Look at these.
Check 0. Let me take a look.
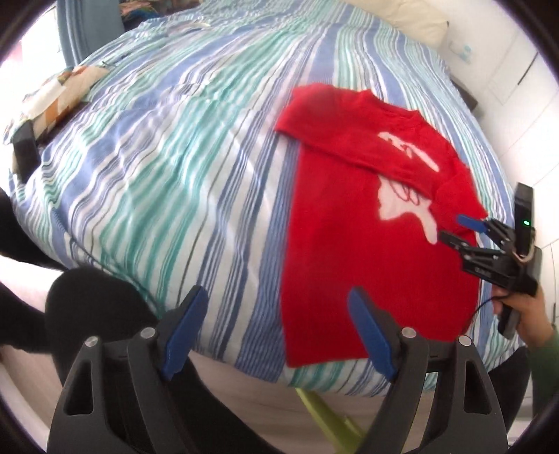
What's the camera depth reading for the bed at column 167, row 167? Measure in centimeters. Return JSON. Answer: {"estimate_cm": 23.7}
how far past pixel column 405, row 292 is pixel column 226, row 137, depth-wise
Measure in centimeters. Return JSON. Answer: {"estimate_cm": 5.3}
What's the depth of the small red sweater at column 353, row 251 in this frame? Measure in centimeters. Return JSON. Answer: {"estimate_cm": 22.4}
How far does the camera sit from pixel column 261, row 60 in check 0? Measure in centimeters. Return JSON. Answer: {"estimate_cm": 37.9}
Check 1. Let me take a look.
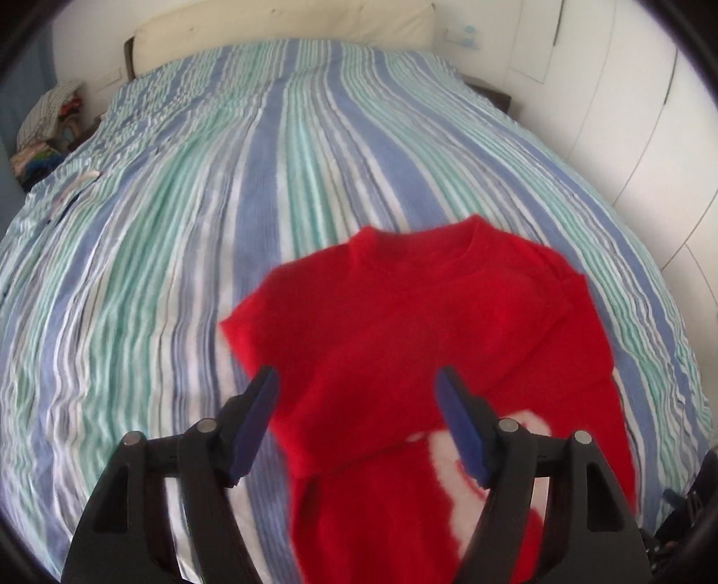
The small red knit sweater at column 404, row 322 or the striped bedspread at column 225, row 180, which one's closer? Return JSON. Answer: {"estimate": "small red knit sweater"}
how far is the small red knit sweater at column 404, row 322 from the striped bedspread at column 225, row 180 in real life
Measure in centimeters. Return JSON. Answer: {"estimate_cm": 32.5}
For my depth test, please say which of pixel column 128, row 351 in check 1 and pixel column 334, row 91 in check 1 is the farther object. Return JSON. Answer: {"estimate": "pixel column 334, row 91 in check 1"}
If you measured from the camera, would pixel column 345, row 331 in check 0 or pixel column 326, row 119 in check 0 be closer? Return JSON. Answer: {"estimate": "pixel column 345, row 331 in check 0"}
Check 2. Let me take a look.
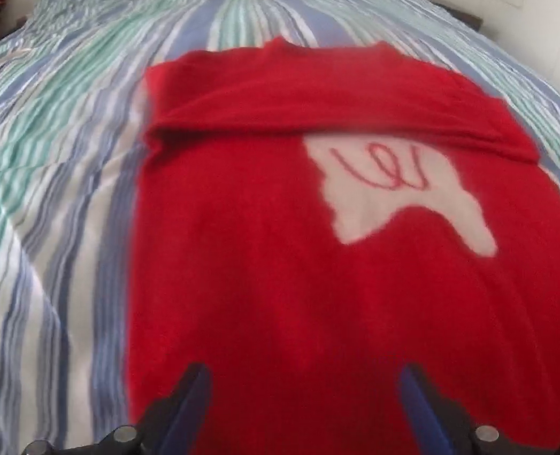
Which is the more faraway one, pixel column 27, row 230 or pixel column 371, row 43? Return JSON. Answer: {"estimate": "pixel column 371, row 43"}
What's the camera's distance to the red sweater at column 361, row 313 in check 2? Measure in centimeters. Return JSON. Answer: {"estimate_cm": 14.6}
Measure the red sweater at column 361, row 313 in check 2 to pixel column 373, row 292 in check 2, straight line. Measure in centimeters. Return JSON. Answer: {"estimate_cm": 1.3}
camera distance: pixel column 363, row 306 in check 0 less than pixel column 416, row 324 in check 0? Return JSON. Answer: {"estimate": true}
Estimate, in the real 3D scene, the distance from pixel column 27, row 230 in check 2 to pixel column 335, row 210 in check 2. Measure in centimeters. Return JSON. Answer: {"estimate_cm": 20.2}
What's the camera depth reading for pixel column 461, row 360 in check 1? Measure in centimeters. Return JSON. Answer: {"estimate_cm": 21.5}
